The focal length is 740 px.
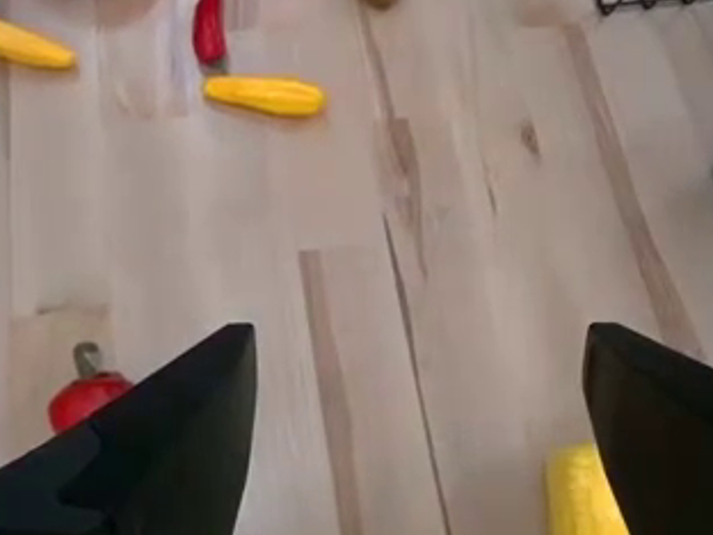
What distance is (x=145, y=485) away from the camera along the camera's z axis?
0.067 meters

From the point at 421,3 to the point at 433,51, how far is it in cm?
3.2

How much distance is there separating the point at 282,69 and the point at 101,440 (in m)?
0.339

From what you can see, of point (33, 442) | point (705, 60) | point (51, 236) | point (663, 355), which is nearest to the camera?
point (663, 355)

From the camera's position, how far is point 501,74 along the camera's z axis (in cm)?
39.6

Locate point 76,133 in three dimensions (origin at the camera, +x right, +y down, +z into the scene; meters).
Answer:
(-0.138, -0.066, 0.369)

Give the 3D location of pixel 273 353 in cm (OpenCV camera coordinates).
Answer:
(-3.7, 3.8, 34.0)

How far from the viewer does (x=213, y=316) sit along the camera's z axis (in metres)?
0.344

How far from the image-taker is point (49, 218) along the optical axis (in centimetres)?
35.4

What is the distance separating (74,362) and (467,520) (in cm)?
18.5

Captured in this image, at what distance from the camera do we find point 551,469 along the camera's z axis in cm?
31.6

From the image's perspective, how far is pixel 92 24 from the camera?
389 mm

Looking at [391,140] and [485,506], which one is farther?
[391,140]

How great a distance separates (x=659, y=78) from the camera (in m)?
0.401

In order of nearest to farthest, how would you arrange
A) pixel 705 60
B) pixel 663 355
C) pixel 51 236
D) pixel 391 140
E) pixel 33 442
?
1. pixel 663 355
2. pixel 33 442
3. pixel 51 236
4. pixel 391 140
5. pixel 705 60

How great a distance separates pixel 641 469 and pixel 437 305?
26.2 cm

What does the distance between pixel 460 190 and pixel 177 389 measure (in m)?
0.302

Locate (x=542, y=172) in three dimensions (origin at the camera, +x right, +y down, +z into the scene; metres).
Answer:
(0.095, -0.049, 0.378)

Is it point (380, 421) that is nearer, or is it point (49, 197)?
point (380, 421)

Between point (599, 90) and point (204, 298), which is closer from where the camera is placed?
point (204, 298)

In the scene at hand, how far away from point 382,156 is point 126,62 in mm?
141

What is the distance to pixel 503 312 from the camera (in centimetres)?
35.3

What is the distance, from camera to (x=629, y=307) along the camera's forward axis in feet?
1.174
